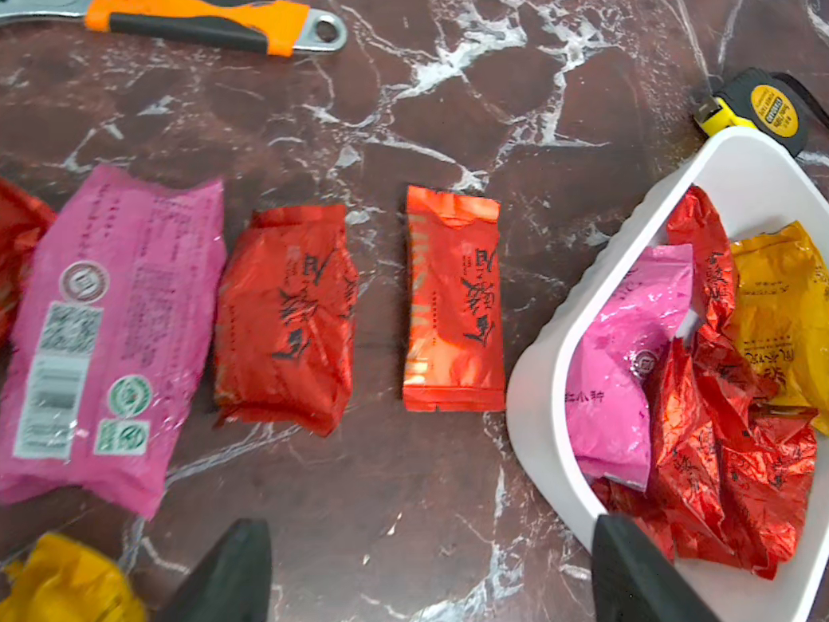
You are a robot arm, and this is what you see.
How wide should I open the fingers to get around the red sachet at pixel (284, 328)? Use cm. Tell me briefly.

I'd say 5.5 cm.

From the camera's point of view, which is nearer: the red sachet at pixel (284, 328) or the yellow bag at pixel (72, 613)? Tell me briefly.

The nearer one is the yellow bag.

